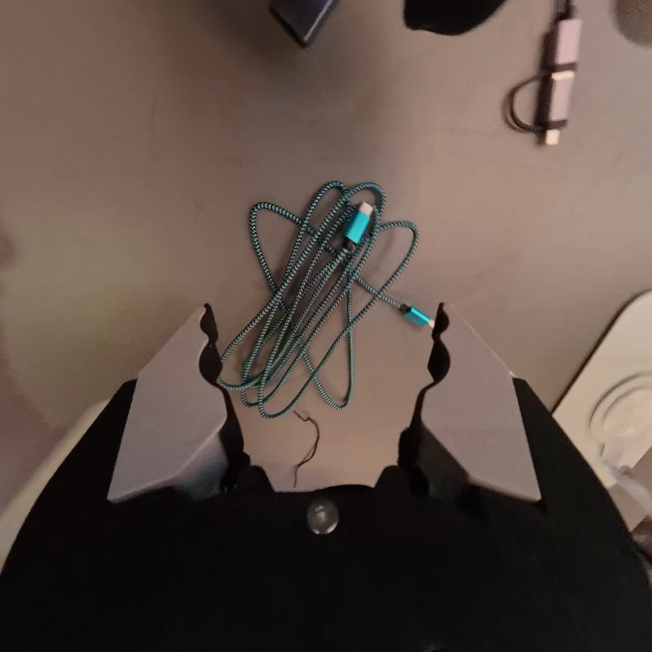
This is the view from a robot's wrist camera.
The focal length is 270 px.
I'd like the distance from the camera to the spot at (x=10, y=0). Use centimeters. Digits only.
11.8
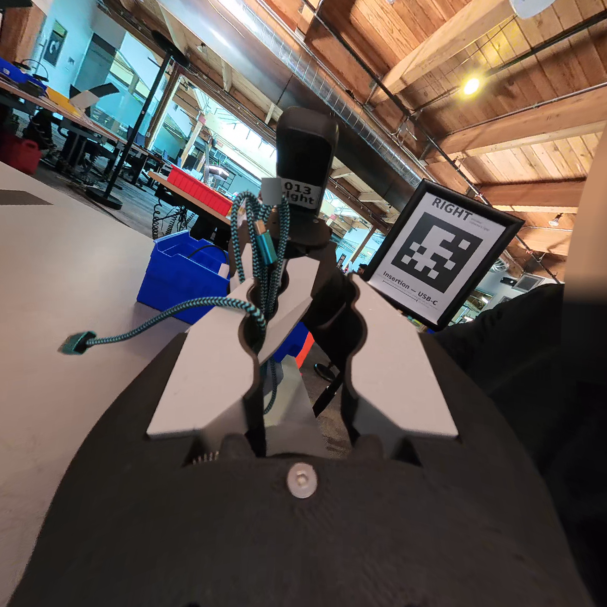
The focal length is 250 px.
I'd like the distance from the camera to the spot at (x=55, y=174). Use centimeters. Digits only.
302.3
